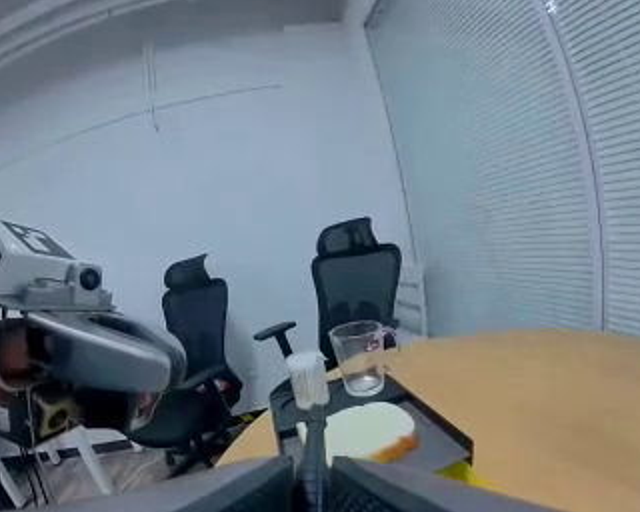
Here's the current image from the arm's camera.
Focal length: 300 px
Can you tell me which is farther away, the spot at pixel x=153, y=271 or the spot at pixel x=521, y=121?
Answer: The spot at pixel x=153, y=271.
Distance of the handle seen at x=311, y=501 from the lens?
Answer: 0.08 m.
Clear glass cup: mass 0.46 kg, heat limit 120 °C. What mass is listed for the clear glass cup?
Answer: 0.46 kg
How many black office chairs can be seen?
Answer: Two
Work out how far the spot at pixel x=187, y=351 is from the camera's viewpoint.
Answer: 1.50 m.
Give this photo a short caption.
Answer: Robot gripper holding a brush over bread
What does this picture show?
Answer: A gripper holds a white-bristled brush near a slice of bread and a clear glass cup on a dark tray, with a wooden table, office chairs and part of another robot arm around it.
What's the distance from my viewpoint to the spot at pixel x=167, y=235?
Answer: 1.72 m.
